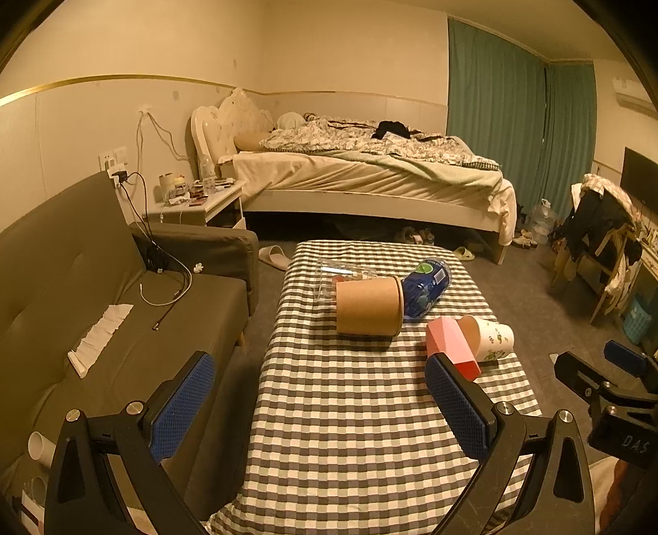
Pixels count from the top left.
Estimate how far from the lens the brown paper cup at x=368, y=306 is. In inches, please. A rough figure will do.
13
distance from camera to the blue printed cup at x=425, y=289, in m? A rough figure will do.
0.38
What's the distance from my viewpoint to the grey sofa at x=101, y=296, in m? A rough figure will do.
0.60
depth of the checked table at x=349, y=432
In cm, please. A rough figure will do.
24
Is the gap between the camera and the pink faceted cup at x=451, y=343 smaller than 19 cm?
No.
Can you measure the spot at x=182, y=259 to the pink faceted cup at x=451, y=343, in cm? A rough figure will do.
90
